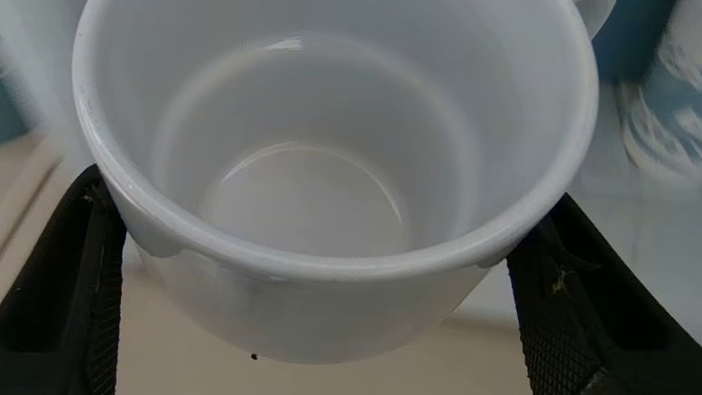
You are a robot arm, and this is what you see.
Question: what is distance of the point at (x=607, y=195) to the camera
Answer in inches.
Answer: about 12.3 in

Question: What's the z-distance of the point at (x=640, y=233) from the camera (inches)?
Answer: about 11.8 in

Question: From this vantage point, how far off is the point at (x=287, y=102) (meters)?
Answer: about 0.139 m

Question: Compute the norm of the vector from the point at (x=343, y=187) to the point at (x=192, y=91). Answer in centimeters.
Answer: about 4.2 cm

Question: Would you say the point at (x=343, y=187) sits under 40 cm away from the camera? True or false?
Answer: true

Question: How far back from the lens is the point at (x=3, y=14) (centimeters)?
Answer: about 18.0 cm

